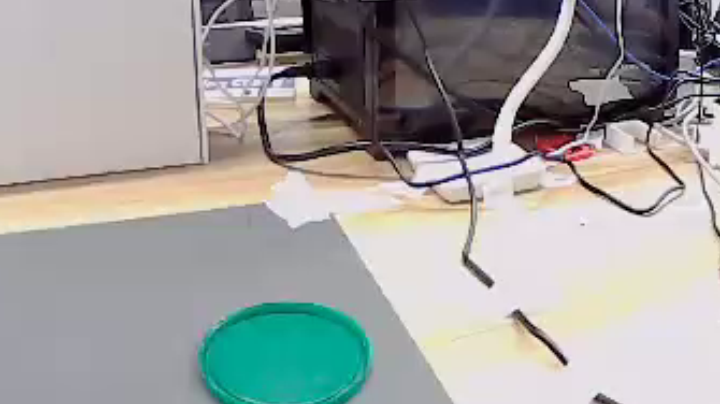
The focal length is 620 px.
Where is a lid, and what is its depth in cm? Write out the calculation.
Pixel: (284, 359)
Endpoints: (200, 362), (368, 362)
Apparent span = 368 - 200 = 168 px
Real span: about 8.3 cm
Depth = focal length * real span / apparent span = 620 * 8.3 / 168 = 30.6 cm
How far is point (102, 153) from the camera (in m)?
0.527
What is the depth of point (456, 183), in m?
0.459
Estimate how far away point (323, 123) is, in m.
0.635
